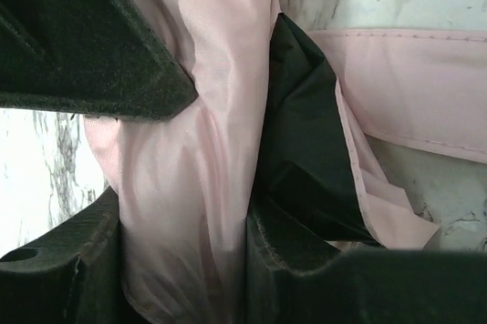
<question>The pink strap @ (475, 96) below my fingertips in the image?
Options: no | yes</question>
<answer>no</answer>
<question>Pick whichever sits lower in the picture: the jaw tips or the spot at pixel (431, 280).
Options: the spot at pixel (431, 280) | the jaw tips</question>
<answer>the spot at pixel (431, 280)</answer>
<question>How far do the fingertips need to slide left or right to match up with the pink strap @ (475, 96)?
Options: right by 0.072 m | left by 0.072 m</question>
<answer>right by 0.072 m</answer>
